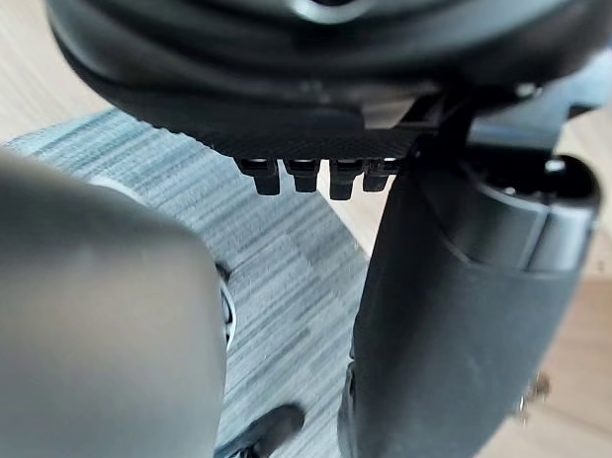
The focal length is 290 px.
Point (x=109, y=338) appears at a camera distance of 11.3 centimeters.
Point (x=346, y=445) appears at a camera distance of 7.6 centimeters.
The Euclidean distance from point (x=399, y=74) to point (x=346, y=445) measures 8.6 centimeters.
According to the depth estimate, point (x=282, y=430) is 55.9 centimeters from the camera.
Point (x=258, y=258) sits 61.5 centimeters from the camera.
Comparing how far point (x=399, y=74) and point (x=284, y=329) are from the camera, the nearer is point (x=399, y=74).
